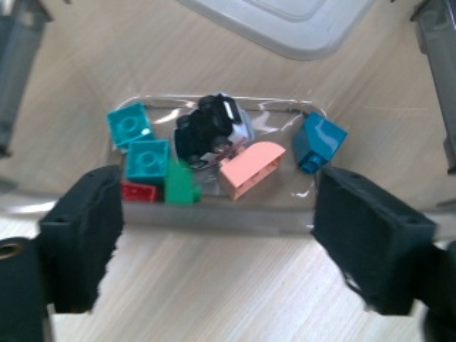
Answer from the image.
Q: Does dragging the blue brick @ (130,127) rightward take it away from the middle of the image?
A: no
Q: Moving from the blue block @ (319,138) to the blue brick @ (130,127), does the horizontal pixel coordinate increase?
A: no
